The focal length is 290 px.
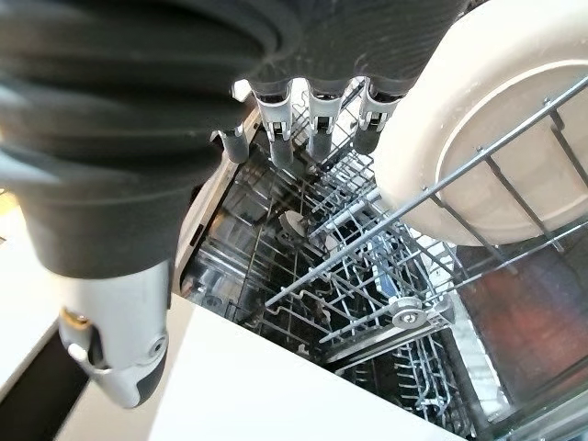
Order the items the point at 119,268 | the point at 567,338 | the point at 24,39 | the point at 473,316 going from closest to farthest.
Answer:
the point at 24,39 → the point at 119,268 → the point at 567,338 → the point at 473,316

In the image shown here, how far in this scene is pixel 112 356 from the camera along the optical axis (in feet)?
0.24

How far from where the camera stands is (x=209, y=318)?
0.643ft

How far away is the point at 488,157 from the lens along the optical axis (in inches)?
7.58

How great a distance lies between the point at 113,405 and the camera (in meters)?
0.14

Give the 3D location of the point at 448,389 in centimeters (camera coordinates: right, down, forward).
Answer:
(23.8, 21.8, 41.3)

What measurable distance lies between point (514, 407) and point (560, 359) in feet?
0.25

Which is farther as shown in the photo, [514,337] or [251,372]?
[514,337]

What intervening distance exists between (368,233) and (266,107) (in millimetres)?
131

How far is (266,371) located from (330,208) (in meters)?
0.35

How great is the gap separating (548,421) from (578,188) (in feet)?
0.83

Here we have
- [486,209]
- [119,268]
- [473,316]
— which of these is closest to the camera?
[119,268]

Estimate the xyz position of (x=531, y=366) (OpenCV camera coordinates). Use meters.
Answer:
(0.292, 0.152, 0.337)

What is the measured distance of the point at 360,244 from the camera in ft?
0.78

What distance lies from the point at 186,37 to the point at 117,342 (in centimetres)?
6.9

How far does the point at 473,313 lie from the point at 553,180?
278 millimetres

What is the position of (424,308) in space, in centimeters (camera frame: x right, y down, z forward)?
(12.4, 6.3, 25.1)

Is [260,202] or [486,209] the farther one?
[260,202]

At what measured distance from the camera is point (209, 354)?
0.18 metres

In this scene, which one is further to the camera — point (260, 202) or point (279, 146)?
point (260, 202)

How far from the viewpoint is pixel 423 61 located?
8.5cm

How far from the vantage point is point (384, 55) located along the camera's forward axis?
0.08 m

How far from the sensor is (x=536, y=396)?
320 mm
